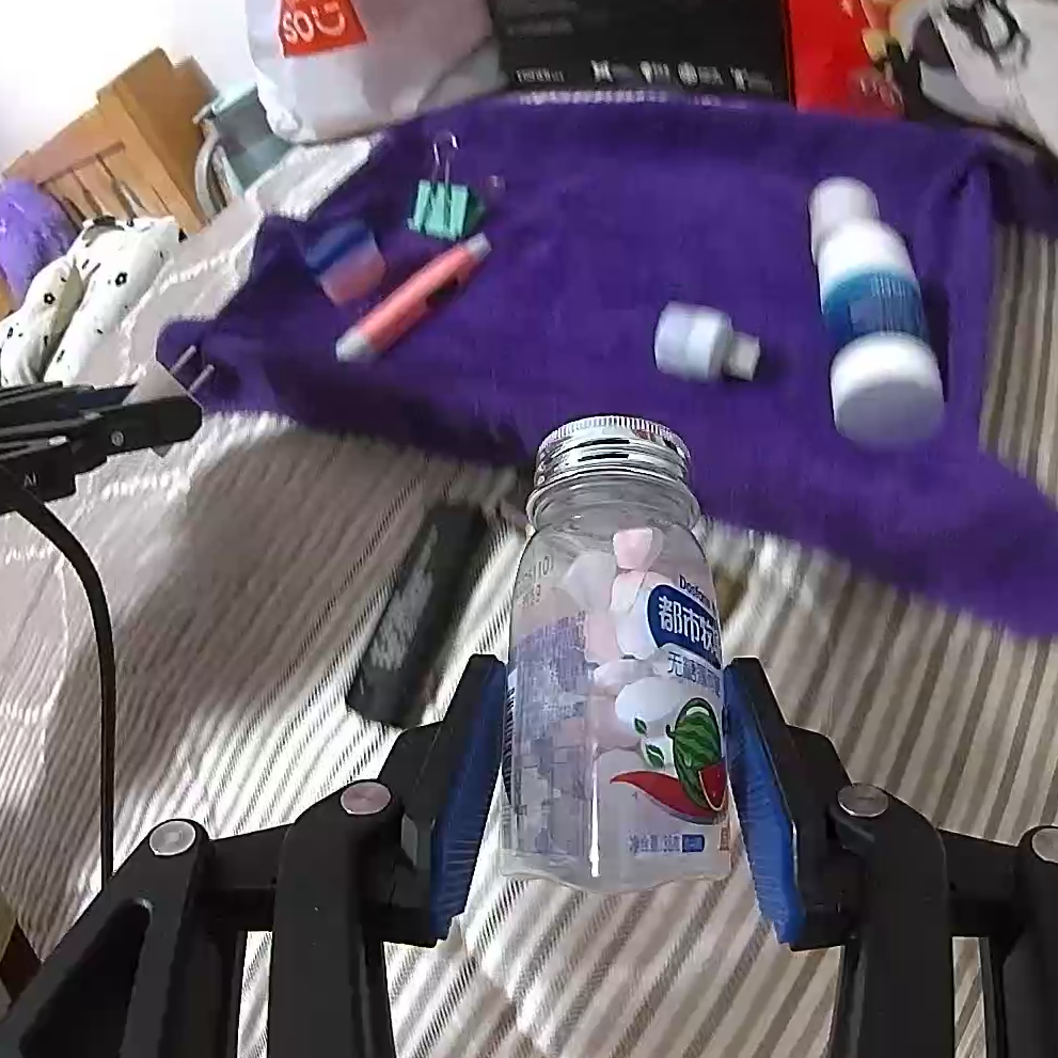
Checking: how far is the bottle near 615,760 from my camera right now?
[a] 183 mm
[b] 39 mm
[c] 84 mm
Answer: [c]
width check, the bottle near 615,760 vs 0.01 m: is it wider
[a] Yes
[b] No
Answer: [a]
